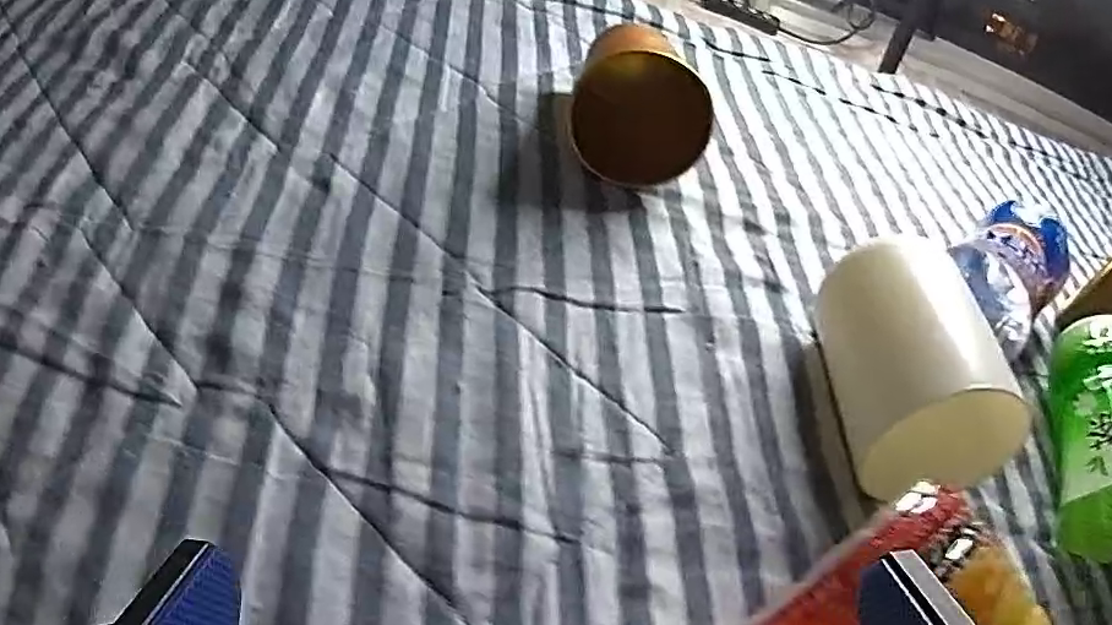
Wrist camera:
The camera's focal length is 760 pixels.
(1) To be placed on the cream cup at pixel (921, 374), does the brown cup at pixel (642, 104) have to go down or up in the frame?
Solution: down
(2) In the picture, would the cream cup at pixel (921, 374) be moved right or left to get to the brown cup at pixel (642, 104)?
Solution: left
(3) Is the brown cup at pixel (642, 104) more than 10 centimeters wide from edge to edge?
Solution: nope
